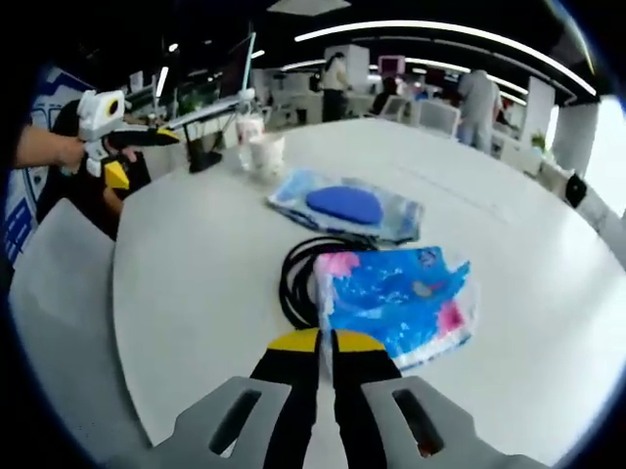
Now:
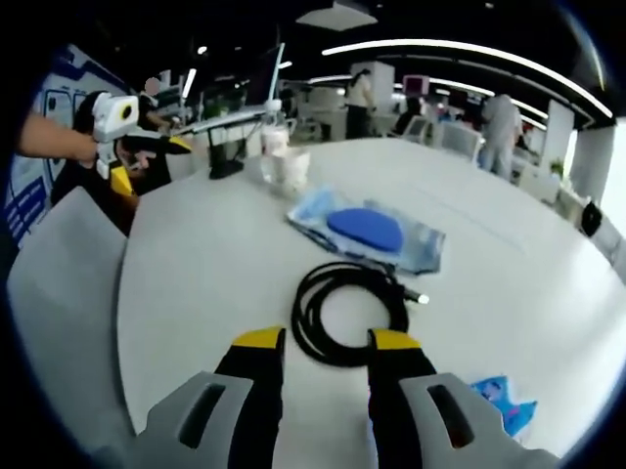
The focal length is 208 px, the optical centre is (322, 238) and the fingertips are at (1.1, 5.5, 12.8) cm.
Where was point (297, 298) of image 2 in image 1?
[283, 275]
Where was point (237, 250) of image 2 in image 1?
[222, 237]
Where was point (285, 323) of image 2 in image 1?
[273, 301]
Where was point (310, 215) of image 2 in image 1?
[290, 196]
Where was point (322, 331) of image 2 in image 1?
[310, 305]
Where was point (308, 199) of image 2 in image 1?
[287, 182]
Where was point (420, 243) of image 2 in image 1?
[399, 215]
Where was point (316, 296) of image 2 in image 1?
[301, 272]
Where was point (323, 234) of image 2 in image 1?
[303, 213]
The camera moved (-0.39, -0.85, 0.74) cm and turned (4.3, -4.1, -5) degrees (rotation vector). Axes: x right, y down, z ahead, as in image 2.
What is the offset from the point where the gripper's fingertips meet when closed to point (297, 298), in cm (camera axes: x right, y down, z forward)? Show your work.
Same point in image 1: (283, 275)
Lens distortion: too large to triangulate
Depth by eye ~ 18.8 cm
Right of the camera ~ -2.4 cm
Down from the camera ~ 5.7 cm
From the fingertips = (right, down, depth) - fingertips = (-2.4, 5.7, 18.8) - (1.1, 5.5, 12.8) = (-3.5, 0.2, 6.0) cm
Is that point where the fingertips would close? no
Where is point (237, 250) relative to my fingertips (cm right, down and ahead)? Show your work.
Same point in image 1: (222, 237)
Lens distortion: small
Without the rotation = (222, 237) rotated by (-4.3, 4.1, 5) degrees = (239, 245)
Shift in y = 245 - 250 = -5 px, too small to triangulate
Depth by eye ~ 25.1 cm
Right of the camera ~ -11.0 cm
Down from the camera ~ 1.6 cm
From the fingertips = (right, down, depth) - fingertips = (-11.0, 1.6, 25.1) - (1.1, 5.5, 12.8) = (-12.1, -3.9, 12.3) cm
Is that point where the fingertips would close? no
